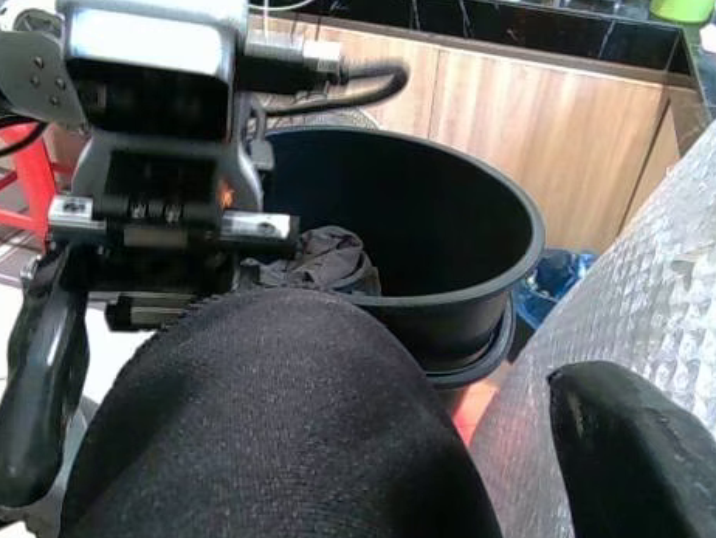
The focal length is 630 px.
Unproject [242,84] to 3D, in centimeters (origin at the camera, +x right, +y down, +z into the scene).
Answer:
(-3.1, -4.9, 17.1)

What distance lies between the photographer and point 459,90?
1.318 meters

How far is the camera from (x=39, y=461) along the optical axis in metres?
0.143

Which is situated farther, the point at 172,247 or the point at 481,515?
the point at 172,247

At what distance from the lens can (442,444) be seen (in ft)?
0.376

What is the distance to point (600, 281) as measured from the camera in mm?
251

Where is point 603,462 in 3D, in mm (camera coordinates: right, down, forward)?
(31, 25, 77)

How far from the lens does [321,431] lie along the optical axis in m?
0.094

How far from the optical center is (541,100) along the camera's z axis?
1.271 metres

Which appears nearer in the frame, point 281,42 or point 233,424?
point 233,424

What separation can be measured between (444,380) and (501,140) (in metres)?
0.999

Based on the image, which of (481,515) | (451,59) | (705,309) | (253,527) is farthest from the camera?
(451,59)

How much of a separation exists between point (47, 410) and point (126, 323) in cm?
5.8

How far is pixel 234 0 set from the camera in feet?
0.518

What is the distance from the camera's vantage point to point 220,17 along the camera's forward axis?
15.5 centimetres

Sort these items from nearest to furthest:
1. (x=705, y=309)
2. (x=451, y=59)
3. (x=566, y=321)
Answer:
(x=705, y=309) < (x=566, y=321) < (x=451, y=59)

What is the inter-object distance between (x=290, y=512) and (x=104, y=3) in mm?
125

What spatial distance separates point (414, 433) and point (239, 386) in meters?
0.032

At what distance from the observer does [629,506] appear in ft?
0.228

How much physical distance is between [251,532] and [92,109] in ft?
0.431

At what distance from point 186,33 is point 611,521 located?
0.138 metres

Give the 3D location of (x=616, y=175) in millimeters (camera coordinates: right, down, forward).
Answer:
(540, -191, 1294)

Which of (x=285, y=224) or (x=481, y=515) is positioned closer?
(x=481, y=515)
